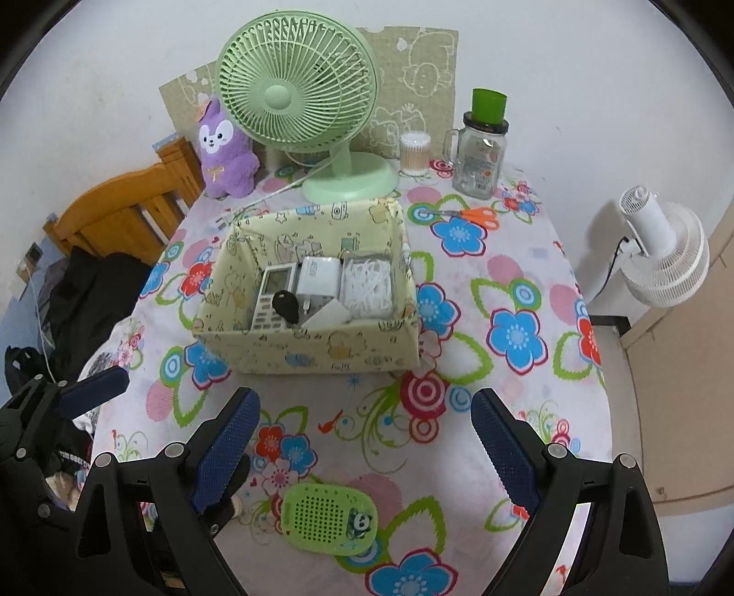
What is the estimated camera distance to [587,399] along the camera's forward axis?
0.243 metres

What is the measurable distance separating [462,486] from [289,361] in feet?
0.675

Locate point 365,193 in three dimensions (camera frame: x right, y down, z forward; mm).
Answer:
(1, -199, 438)

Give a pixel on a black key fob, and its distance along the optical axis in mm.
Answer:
[285,307], 296 mm

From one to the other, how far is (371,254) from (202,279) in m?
0.270

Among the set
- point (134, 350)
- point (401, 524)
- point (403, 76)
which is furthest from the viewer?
point (403, 76)

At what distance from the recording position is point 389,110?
432 millimetres

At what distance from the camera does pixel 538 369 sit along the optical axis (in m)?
0.272

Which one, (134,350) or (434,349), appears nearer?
(434,349)

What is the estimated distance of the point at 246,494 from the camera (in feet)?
0.758

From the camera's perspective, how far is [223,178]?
45.4cm

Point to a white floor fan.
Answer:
(664,256)

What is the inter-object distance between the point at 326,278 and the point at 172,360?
0.243m

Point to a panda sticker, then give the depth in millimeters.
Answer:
[360, 524], 206 millimeters

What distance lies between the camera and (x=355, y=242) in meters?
0.326

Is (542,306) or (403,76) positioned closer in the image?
(542,306)

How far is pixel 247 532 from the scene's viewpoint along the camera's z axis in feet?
0.683

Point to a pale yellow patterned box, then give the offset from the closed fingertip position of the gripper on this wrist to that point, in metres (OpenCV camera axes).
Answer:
(312,353), offset (-0.046, -0.003, 0.108)

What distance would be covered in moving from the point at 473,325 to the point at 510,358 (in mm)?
58

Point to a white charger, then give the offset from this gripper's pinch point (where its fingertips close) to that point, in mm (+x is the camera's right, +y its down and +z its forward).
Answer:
[318, 274], offset (-55, -82, 194)

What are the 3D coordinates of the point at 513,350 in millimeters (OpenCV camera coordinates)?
(168, 42, 288)

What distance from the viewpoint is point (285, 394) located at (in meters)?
0.288
